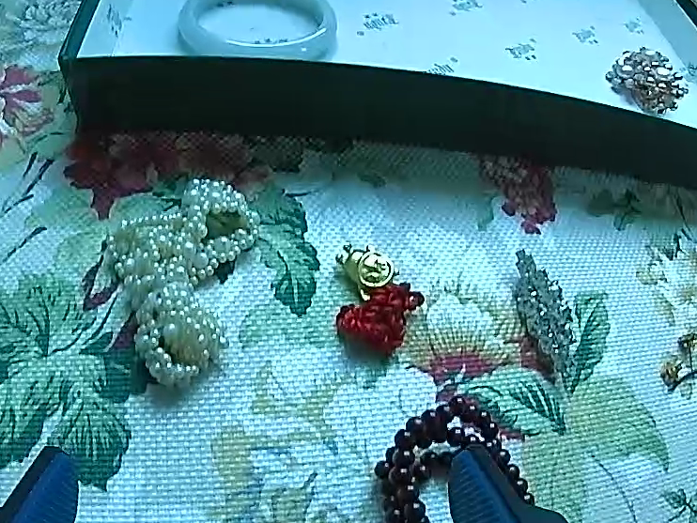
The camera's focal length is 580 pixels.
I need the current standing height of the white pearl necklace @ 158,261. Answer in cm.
~1.6 centimeters

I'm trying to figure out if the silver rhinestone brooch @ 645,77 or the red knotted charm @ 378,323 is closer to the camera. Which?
the red knotted charm

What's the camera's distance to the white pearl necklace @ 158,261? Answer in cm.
~16.2 centimeters

